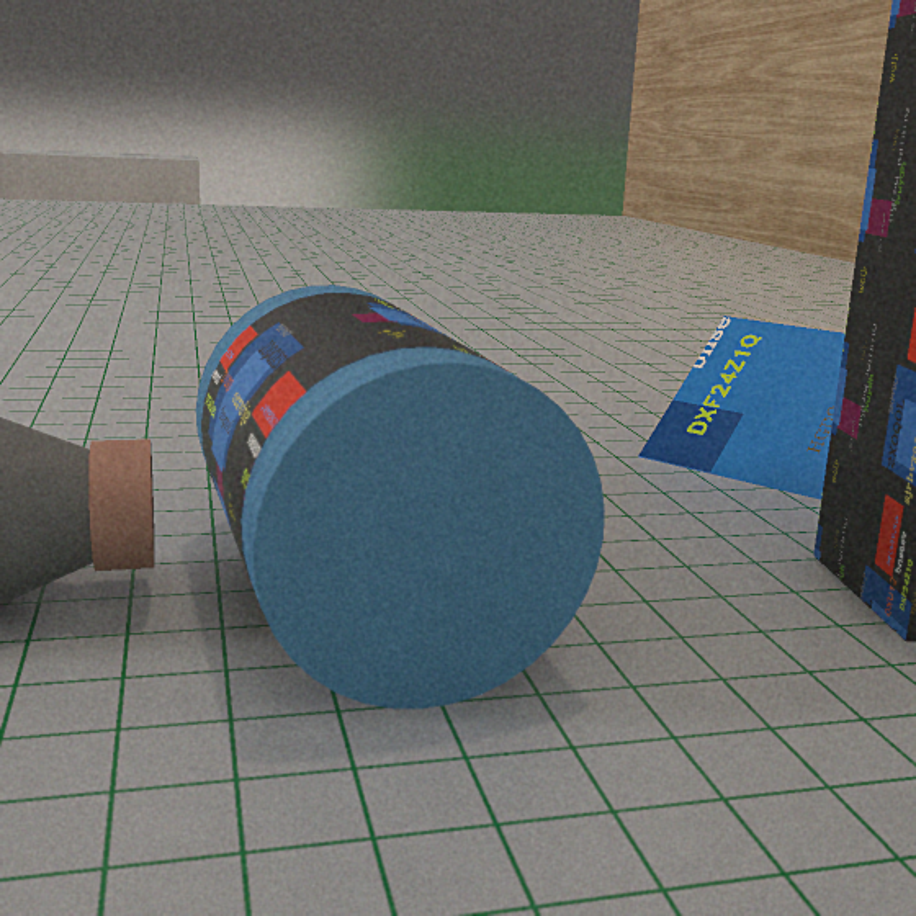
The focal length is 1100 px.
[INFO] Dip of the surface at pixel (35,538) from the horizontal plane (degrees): 87
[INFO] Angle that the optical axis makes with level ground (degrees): 16
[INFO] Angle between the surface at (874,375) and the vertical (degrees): 0
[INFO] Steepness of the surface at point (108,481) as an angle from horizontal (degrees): 51
